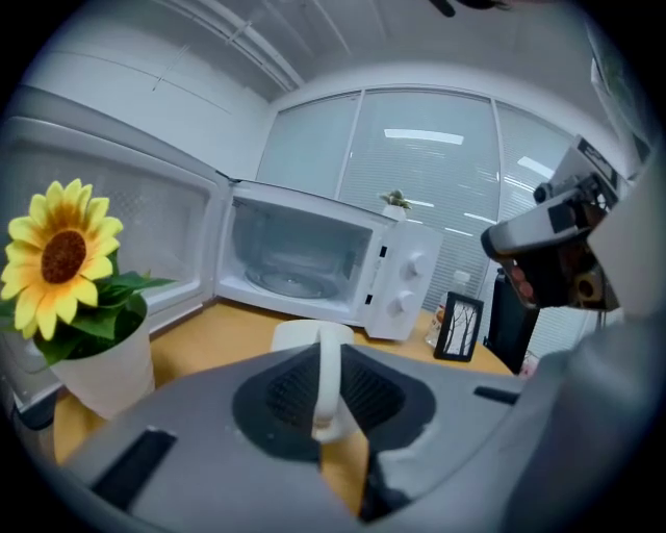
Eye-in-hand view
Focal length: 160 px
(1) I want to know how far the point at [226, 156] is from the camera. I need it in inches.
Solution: 51.4 in.
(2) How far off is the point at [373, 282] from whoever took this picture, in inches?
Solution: 12.2 in.
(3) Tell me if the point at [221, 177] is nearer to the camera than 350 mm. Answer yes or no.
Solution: Yes.
